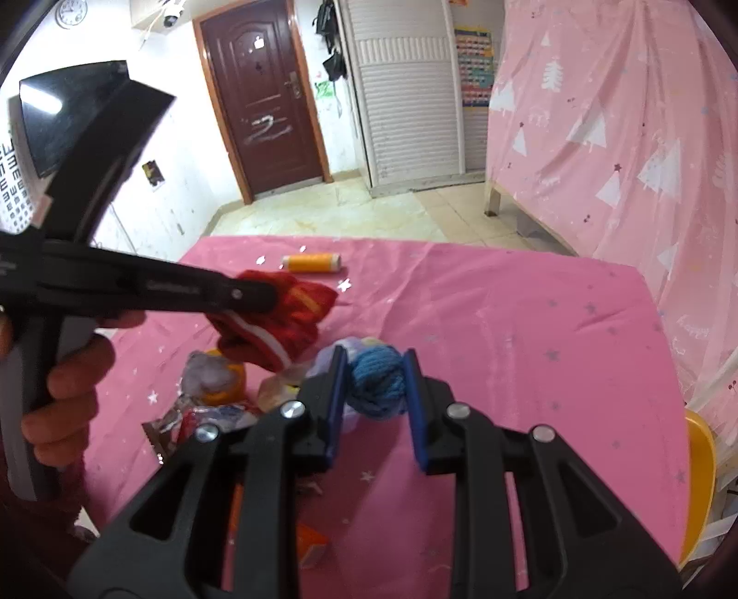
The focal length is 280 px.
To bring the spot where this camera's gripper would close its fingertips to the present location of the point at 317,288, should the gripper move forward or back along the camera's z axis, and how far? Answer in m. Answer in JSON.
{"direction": "forward", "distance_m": 0.065}

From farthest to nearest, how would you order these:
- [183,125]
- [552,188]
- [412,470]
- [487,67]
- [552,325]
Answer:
[183,125], [487,67], [552,188], [552,325], [412,470]

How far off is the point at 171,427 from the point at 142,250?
1.738 m

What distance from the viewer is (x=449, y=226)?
5.519 ft

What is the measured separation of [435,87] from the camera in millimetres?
1607

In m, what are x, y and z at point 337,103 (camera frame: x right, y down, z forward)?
(-0.321, -1.615, 2.063)

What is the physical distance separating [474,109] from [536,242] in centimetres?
118.5

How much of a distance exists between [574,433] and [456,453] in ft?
0.387

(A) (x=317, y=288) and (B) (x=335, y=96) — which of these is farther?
(B) (x=335, y=96)

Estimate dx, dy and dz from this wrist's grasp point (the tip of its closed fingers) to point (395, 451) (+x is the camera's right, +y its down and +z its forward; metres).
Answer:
(0.011, 0.053, 0.010)

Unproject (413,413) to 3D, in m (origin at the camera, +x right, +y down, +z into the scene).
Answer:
(0.012, 0.039, 0.083)

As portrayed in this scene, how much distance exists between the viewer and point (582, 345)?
0.163 m

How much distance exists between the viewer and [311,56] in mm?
1736

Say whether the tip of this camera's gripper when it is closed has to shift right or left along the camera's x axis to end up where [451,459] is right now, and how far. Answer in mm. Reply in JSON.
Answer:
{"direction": "right", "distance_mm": 20}

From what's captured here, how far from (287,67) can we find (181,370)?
8.650ft

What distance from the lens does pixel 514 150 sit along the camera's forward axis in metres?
1.236

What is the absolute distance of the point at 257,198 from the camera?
8.375 feet

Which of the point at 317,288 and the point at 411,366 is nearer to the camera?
the point at 411,366

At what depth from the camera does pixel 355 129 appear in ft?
6.315

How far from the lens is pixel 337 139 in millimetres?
2304

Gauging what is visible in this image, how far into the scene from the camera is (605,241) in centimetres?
81.5

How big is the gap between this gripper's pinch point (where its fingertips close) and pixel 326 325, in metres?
0.096

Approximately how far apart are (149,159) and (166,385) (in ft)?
6.746

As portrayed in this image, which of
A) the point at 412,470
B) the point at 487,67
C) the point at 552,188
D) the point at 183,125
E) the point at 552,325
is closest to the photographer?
the point at 412,470

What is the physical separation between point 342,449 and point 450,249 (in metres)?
0.199

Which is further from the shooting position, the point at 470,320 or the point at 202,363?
the point at 470,320

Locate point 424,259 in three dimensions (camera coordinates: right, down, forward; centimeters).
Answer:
(4.5, -2.8, 25.7)
